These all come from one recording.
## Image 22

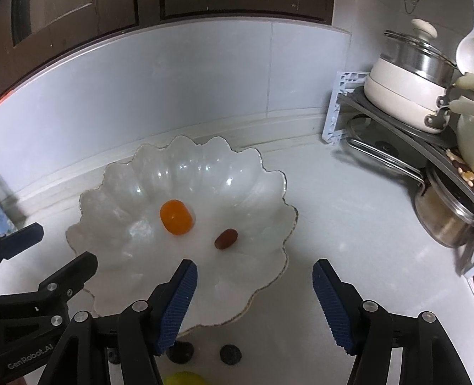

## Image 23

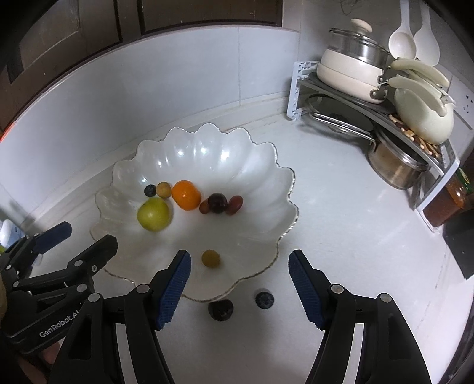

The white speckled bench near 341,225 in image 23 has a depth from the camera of 0.26 m.
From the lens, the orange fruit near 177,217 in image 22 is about 0.26 m away.
